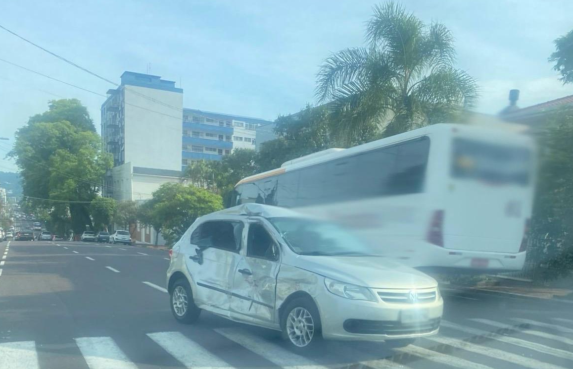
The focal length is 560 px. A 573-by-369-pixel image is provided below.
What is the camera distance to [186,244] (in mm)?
9053

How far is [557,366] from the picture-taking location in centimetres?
645

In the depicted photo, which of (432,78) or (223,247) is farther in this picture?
(432,78)

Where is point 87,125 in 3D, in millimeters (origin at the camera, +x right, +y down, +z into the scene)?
(-23060, -6816, 64512)

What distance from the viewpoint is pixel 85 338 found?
774cm

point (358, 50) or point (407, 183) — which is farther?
point (358, 50)

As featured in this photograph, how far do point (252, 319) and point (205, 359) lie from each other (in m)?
0.98

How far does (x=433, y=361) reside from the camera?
21.7 ft

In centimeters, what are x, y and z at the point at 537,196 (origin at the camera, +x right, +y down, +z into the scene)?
(522, 26, 1162)

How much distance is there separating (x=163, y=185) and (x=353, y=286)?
34502 mm

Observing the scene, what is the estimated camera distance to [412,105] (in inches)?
675

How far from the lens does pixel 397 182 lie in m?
11.3

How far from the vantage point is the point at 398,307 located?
20.5ft

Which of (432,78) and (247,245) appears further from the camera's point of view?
(432,78)

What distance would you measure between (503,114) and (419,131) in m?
1.92

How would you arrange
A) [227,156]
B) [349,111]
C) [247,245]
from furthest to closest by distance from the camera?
[227,156], [349,111], [247,245]

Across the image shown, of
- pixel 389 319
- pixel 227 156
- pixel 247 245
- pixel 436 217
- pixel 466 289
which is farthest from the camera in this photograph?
pixel 227 156

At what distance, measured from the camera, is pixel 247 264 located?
758 cm

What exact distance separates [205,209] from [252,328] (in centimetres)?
2798

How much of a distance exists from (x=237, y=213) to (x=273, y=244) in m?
1.18

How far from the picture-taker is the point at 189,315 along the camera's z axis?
28.2 ft

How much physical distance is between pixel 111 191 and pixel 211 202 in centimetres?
3931

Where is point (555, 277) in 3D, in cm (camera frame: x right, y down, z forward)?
(671, 232, 1397)
